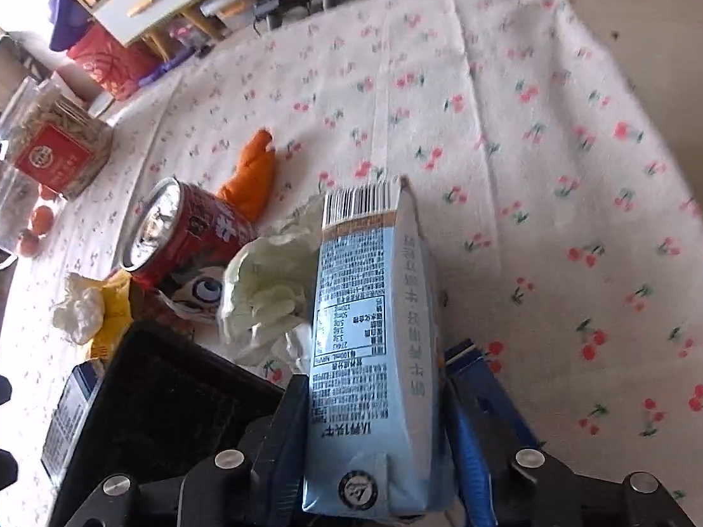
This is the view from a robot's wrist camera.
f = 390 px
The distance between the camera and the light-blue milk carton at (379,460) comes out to 9.2 cm.
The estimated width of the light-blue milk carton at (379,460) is 3.7 cm.
